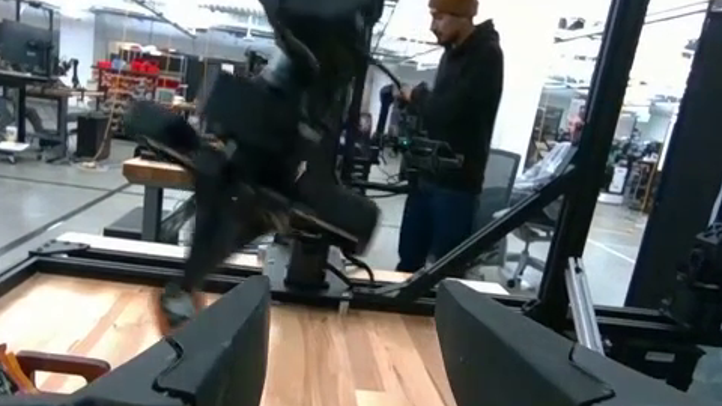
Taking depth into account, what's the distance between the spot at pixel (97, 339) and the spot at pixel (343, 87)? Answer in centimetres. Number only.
37.2
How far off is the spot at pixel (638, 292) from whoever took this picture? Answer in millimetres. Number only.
2255
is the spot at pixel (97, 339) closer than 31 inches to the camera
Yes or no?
yes
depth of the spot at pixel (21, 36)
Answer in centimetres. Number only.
445.7
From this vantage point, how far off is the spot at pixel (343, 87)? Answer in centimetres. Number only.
34.9
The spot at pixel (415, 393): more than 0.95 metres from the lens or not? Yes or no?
no
